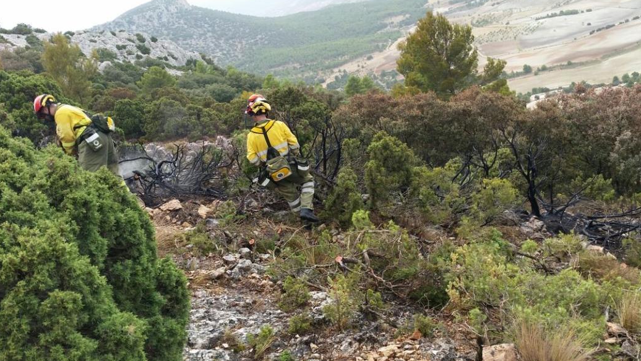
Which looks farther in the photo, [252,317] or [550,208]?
[550,208]

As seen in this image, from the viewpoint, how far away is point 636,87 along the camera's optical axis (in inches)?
434

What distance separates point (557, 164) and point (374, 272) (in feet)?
26.1

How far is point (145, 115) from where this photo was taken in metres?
16.6

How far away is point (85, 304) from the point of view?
1.84 metres

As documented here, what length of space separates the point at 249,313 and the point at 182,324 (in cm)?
131

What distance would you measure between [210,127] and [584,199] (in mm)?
12232

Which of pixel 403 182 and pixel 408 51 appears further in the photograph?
pixel 408 51

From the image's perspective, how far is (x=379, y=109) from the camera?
11.9 m

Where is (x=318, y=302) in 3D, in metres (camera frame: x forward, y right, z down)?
(3.78, -0.02, 1.08)

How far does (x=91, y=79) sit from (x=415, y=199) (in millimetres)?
29157

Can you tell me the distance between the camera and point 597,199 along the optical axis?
26.2 ft

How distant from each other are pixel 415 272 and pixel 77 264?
2821 mm

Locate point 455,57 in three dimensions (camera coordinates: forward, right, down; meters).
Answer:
(18.31, 5.92, -5.39)

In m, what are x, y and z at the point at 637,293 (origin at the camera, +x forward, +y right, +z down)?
(3.19, 2.42, 0.86)

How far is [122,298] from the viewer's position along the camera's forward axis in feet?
7.36

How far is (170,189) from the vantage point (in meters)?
6.99

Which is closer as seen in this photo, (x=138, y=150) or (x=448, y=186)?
(x=448, y=186)

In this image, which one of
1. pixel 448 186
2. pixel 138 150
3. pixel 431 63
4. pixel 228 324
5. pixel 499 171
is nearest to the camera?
pixel 228 324

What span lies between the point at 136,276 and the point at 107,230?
0.29 meters

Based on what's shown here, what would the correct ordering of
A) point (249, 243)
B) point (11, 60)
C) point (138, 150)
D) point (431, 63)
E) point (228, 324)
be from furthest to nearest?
point (11, 60) → point (431, 63) → point (138, 150) → point (249, 243) → point (228, 324)

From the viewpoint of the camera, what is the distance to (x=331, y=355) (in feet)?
10.1

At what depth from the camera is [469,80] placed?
1888cm
